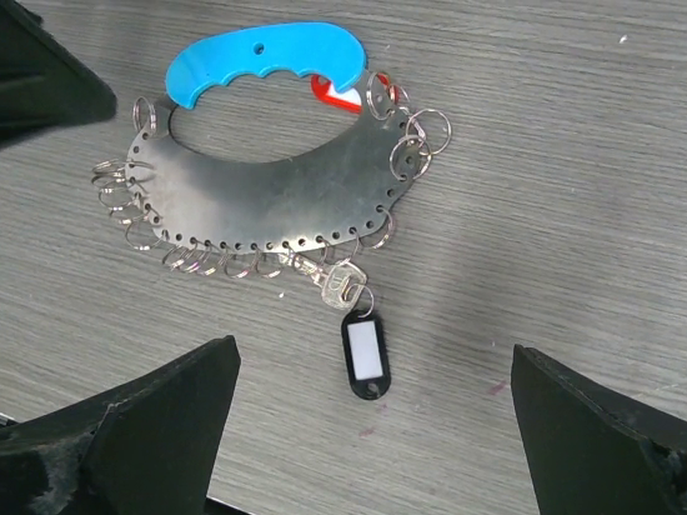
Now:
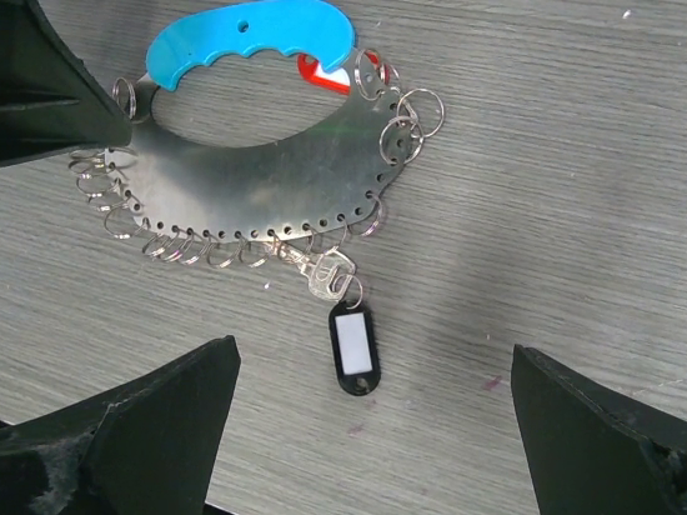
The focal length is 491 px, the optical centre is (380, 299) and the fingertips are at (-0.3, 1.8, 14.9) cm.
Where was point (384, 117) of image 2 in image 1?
[394, 135]
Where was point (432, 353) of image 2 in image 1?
[440, 359]
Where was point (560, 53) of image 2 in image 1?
[560, 75]
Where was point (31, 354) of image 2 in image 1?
[54, 360]
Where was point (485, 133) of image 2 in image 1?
[490, 150]
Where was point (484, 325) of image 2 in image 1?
[489, 333]
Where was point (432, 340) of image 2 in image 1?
[440, 347]
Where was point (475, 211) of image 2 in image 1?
[480, 225]
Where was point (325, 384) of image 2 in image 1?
[337, 389]
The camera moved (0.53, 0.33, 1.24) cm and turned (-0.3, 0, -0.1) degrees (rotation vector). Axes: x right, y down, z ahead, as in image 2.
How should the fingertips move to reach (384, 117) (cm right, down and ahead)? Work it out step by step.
In image 1: (394, 135)
Lens distortion: small
Without the rotation = (394, 135) rotated by (0.3, 0, 0.1) degrees = (394, 132)
Parallax in y = 132 - 117 = 15 px
Pixels from centre = 132 - 299 = -167 px
Depth = (focal length * move down - pixels from centre * move ahead) / parallax = (491 * 0.33 - (-167) * 1.24) / 15 = (162.03 - (-207.08)) / 15 = 369.11 / 15 = 24.6 cm
Right of the camera = (x - centre x) * depth / focal length = (384 - 380) * 24.6 / 491 = 0.2 cm
Down from the camera = (y - centre y) * depth / focal length = (117 - 299) * 24.6 / 491 = -9.1 cm
Offset = (right, down, depth) - fingertips = (0.2, -9.1, 24.6) - (-0.3, 1.8, 14.9) = (0.5, -10.9, 9.7) cm
Between the fingers? no
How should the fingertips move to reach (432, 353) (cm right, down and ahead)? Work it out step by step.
In image 1: (440, 359)
Lens distortion: small
Without the rotation = (440, 359) rotated by (0.3, 0, 0.1) degrees = (440, 356)
Parallax in x = 440 - 432 = 8 px, too small to triangulate
Depth by eye ~ 24.0 cm
Right of the camera = (x - centre x) * depth / focal length = (432 - 380) * 24.0 / 491 = 2.5 cm
Down from the camera = (y - centre y) * depth / focal length = (353 - 299) * 24.0 / 491 = 2.6 cm
Offset = (right, down, depth) - fingertips = (2.5, 2.6, 24.0) - (-0.3, 1.8, 14.9) = (2.8, 0.8, 9.1) cm
Between the fingers? no
